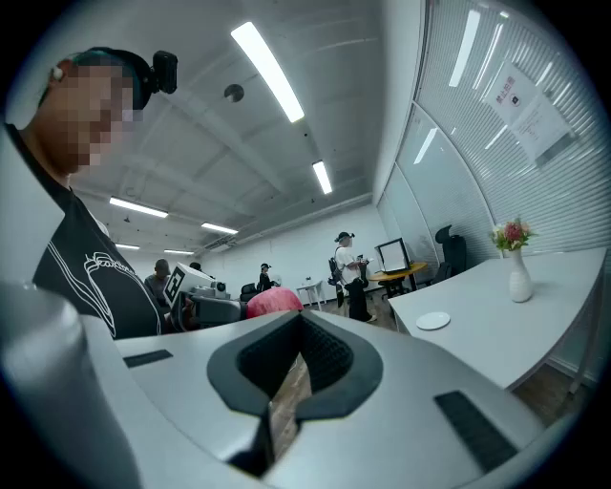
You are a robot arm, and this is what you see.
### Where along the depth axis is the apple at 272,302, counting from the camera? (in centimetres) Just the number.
15

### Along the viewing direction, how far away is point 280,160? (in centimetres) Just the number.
327

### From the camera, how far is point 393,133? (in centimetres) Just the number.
161

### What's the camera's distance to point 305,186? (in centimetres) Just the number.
449

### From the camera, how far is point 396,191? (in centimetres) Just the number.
240

